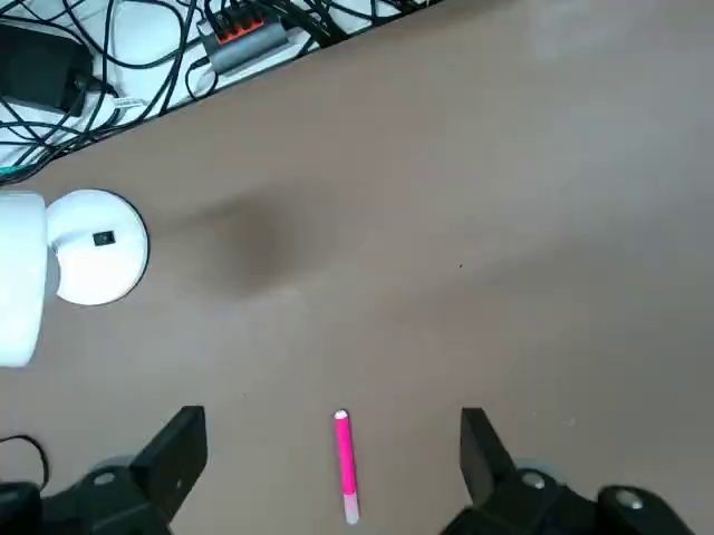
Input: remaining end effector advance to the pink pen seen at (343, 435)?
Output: 0.329 m.
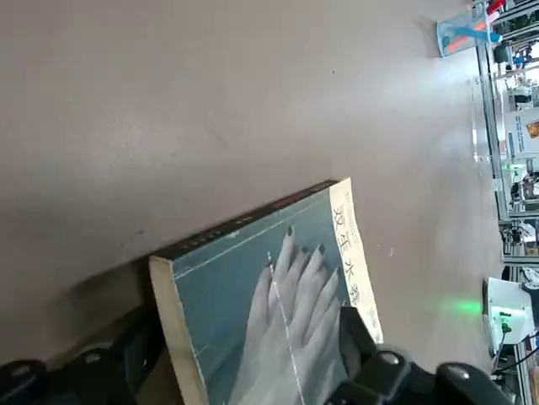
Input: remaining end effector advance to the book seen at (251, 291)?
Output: 0.009 m.
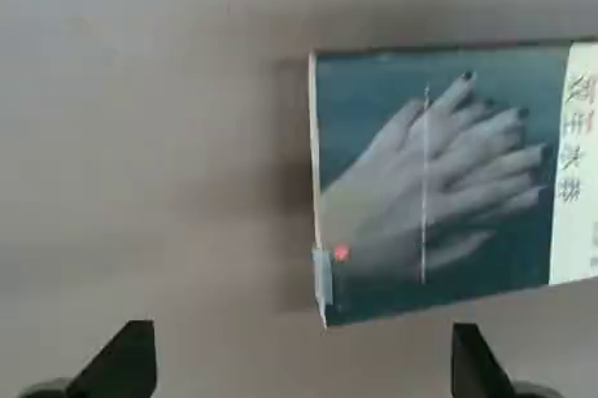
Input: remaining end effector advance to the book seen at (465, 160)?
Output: 0.157 m.
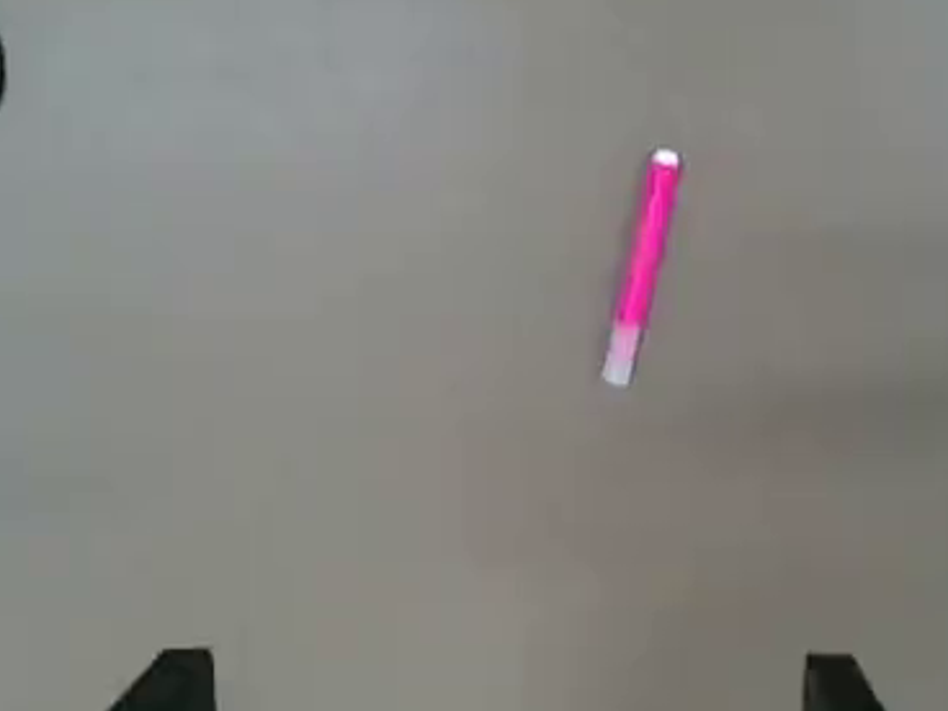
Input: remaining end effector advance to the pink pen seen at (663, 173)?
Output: 0.406 m.
